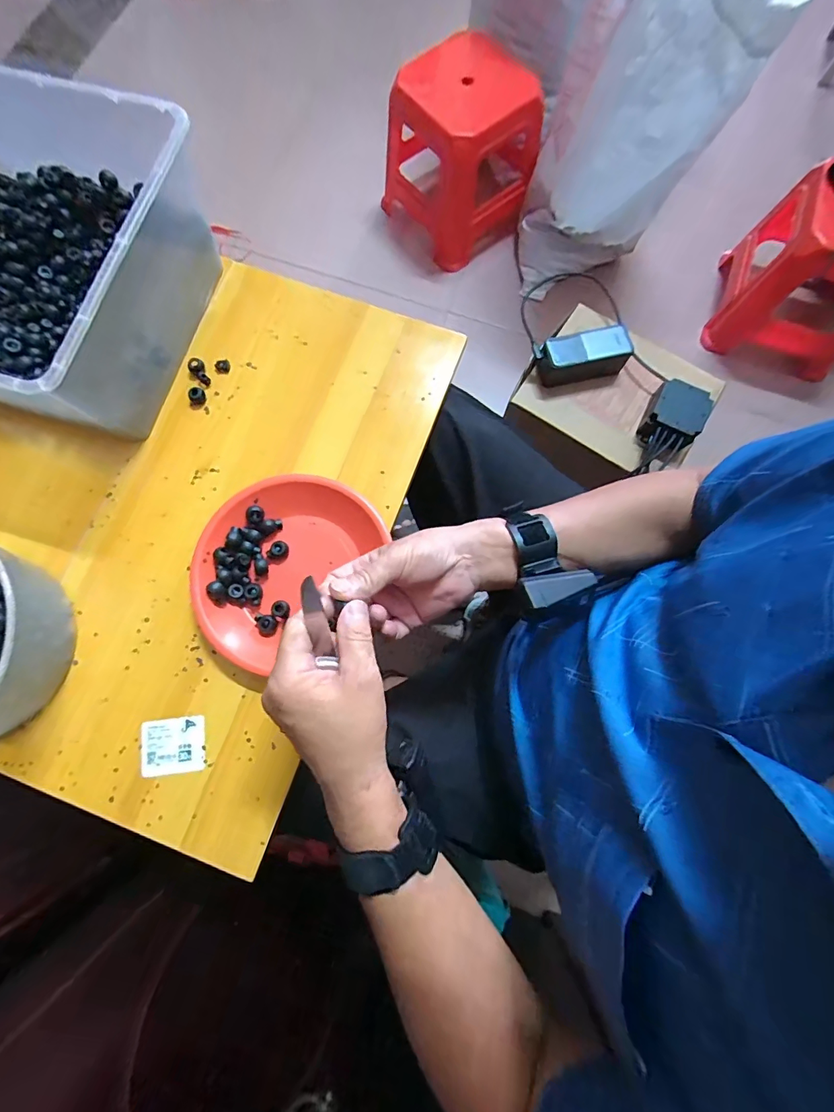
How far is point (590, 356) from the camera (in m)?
0.66
